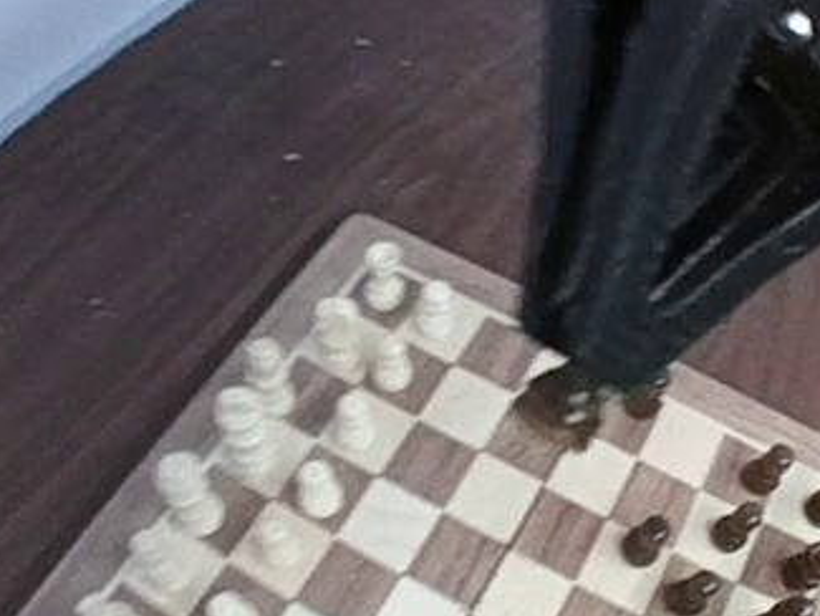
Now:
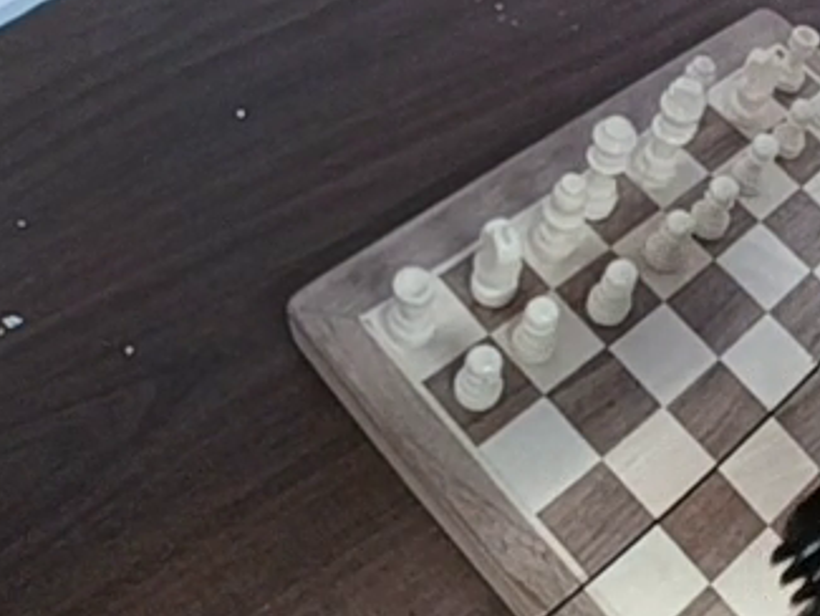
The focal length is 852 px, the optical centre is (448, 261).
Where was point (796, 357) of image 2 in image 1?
[443, 612]
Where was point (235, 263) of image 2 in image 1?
out of view
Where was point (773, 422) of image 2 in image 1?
out of view
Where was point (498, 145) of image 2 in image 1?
[117, 462]
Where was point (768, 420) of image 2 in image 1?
out of view
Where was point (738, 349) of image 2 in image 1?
out of view
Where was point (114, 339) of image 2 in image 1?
out of view
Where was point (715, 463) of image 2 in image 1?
out of view
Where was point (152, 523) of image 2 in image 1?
out of view
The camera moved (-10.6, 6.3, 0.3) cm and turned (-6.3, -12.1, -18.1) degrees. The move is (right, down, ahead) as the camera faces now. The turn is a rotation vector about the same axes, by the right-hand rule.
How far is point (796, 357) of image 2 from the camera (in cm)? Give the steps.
In image 1: (443, 612)
Lens distortion: too large to triangulate
Estimated depth: about 30.4 cm
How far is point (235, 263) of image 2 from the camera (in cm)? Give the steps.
In image 1: out of view, so can't triangulate
Estimated depth: about 33.8 cm
